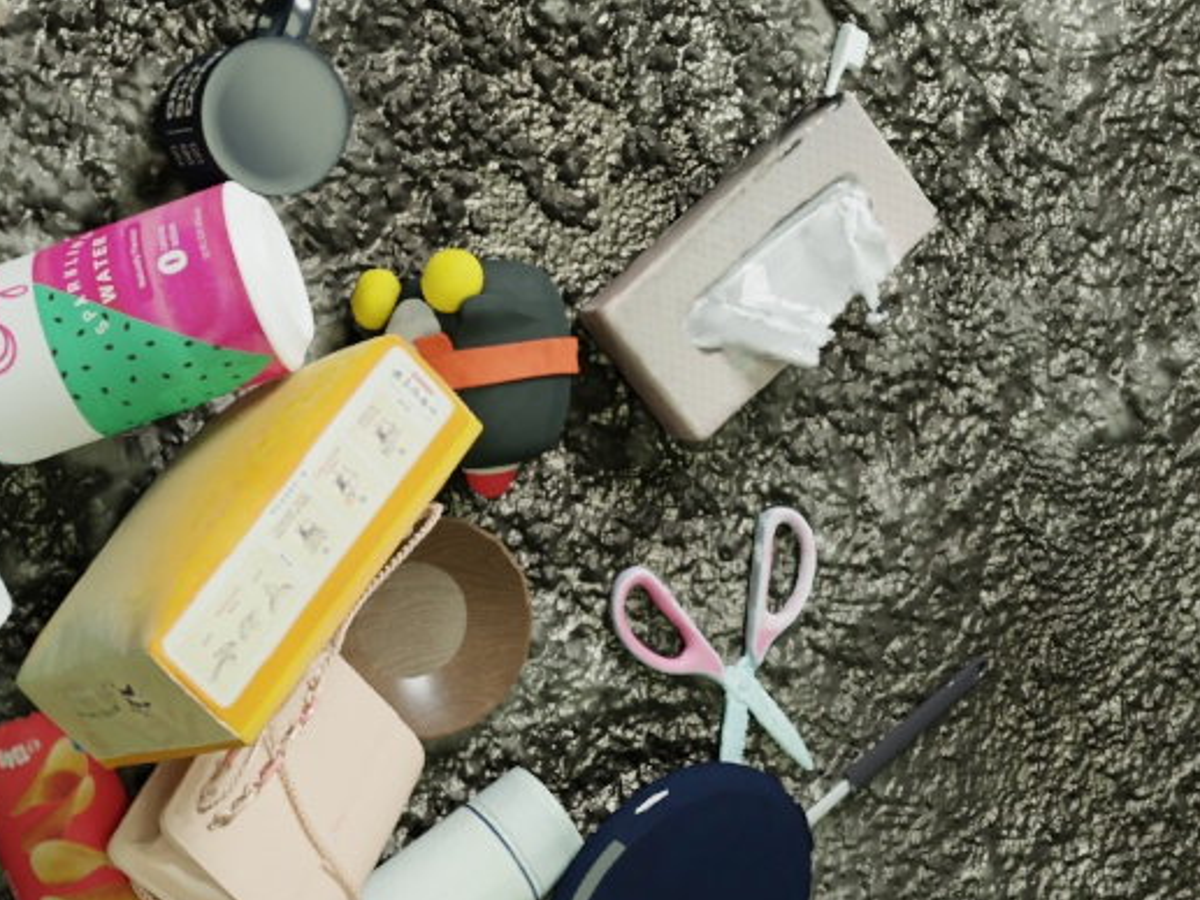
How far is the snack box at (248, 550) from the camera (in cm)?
96.5
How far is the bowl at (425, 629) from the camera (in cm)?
109.3
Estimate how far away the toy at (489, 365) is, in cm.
104.8
